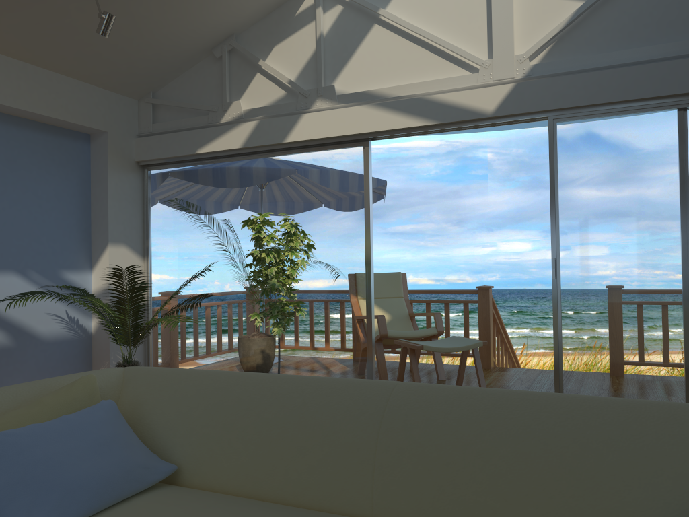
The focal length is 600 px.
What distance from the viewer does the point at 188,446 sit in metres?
1.92

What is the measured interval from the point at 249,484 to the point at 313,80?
349 centimetres

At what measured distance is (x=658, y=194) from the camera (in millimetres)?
3576

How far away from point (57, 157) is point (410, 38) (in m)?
2.92

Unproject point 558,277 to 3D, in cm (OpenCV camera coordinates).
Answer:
(136, 12, 380)

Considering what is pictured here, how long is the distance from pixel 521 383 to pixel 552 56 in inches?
108

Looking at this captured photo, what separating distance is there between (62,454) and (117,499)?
197mm

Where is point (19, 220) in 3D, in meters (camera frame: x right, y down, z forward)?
(-2.43, -0.28, 4.47)

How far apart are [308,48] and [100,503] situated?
12.6 ft

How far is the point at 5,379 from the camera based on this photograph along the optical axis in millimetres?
4337

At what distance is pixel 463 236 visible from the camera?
10550mm

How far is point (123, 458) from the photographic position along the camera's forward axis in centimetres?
176

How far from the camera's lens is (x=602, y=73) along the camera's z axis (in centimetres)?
365

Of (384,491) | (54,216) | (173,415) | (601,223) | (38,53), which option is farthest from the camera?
(54,216)

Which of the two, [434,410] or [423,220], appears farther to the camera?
[423,220]

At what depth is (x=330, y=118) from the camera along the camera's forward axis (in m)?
4.44

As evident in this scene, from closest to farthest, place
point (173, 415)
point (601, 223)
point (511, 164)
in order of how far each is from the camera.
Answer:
point (173, 415)
point (601, 223)
point (511, 164)

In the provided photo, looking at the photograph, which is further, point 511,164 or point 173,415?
point 511,164

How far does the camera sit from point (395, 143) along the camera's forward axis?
35.3ft

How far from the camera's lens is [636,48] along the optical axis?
361 centimetres

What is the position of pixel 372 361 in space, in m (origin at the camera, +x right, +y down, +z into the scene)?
(0.21, 0.75, 4.38)

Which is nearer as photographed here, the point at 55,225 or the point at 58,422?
the point at 58,422

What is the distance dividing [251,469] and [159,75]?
4129mm
